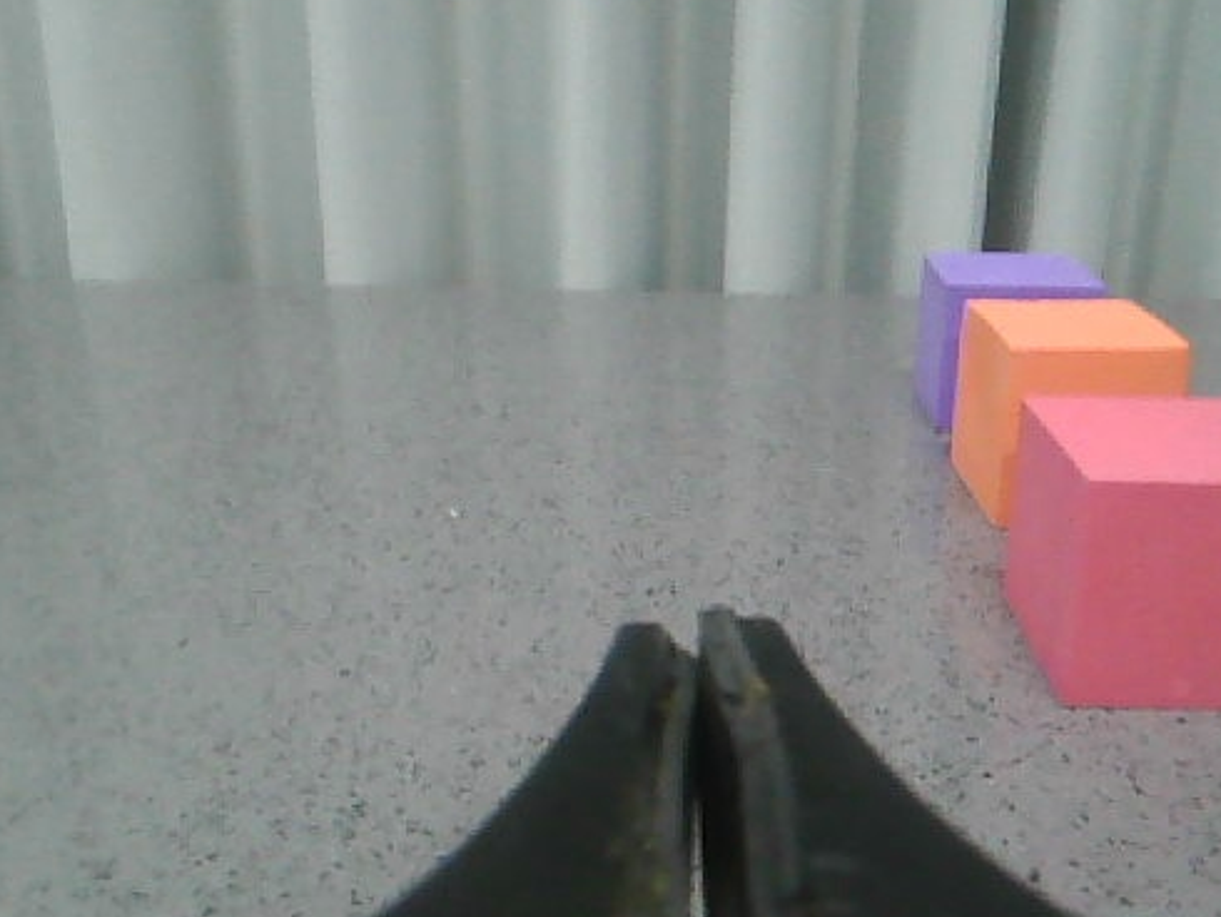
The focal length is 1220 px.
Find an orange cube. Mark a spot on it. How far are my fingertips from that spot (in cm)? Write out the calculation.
Where the fingertips would meet: pixel (687, 777), depth ≈ 11.6 cm
Orange cube: pixel (1025, 347), depth ≈ 38.4 cm
Forward = object depth - fingertip depth = 38.4 - 11.6 = 26.8 cm
Right of the fingertips ≈ 10.4 cm
Down from the fingertips ≈ -5.8 cm
Distance = √(forward² + right² + down²) = √(26.8² + 10.4² + (-5.8)²) = 29.3 cm
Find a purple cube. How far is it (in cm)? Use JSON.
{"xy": [958, 277], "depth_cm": 47.9}
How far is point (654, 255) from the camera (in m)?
0.706
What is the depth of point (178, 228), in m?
0.691
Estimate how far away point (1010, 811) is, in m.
0.268
